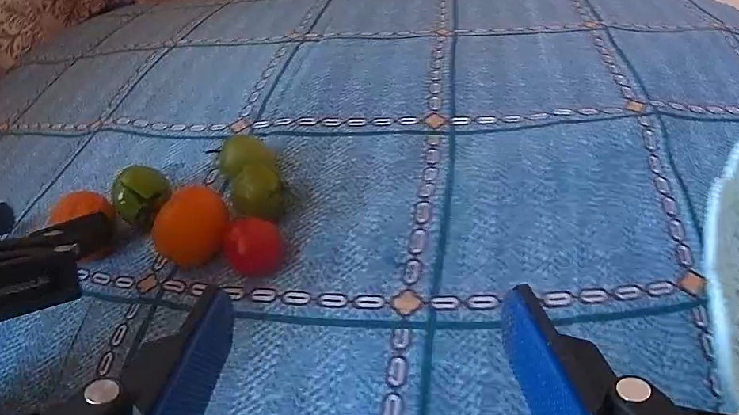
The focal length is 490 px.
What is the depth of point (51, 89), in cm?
40.1
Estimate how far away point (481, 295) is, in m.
0.194
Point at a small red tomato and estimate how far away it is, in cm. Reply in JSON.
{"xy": [251, 243], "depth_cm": 21.1}
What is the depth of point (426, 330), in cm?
18.6
